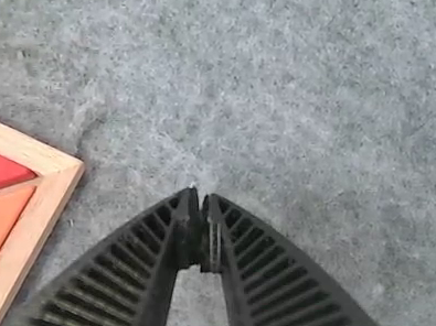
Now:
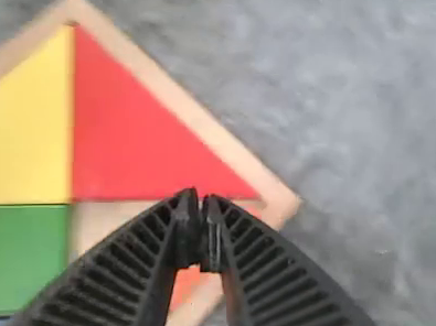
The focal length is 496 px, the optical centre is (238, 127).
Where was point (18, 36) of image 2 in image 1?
out of view
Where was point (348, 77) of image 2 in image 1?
[116, 26]
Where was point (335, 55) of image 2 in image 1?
[97, 7]
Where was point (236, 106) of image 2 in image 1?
out of view
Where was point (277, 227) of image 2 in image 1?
[66, 197]
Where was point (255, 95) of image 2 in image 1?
[15, 70]
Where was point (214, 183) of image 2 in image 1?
out of view
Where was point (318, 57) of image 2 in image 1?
[79, 14]
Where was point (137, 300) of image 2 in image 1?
on the gripper
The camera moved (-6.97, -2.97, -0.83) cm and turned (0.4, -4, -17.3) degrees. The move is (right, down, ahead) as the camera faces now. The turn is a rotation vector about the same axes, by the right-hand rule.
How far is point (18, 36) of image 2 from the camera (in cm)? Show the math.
Same point in image 1: out of view, so can't triangulate
Depth: about 19.4 cm
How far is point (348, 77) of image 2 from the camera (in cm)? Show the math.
Same point in image 1: (116, 26)
Lens distortion: small
Without the rotation = (116, 26) rotated by (-0.4, 4, 17.3) degrees = (186, 5)
Parallax in x = 186 - 348 = -162 px
Pixels from centre = 186 - 238 = -52 px
Depth = (focal length * move right - pixels from centre * move ahead) / parallax = (496 * (-6.97) - (-52) * (-0.83)) / (-162) = (-3457.12 - 43.16) / (-162) = -3500.28 / (-162) = 21.6 cm
